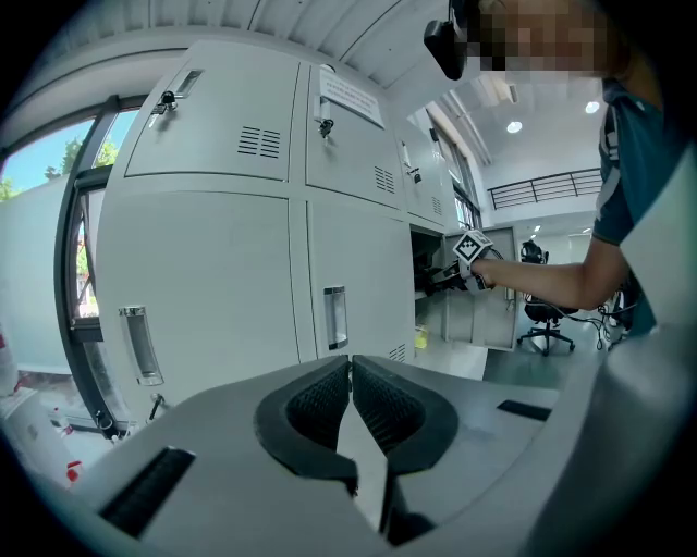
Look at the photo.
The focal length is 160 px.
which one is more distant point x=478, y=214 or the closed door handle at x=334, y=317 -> point x=478, y=214
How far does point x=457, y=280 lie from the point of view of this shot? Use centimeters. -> 43.7
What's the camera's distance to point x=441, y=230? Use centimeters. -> 56.3
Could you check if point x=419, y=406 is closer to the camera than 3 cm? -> No
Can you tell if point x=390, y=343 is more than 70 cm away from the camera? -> No
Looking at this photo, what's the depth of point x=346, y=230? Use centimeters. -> 30.5
